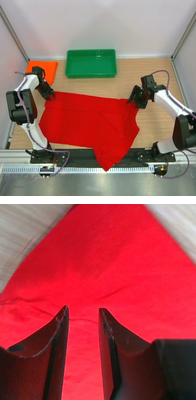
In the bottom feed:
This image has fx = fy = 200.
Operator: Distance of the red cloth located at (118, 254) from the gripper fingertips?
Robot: My estimate: 5.1 cm.
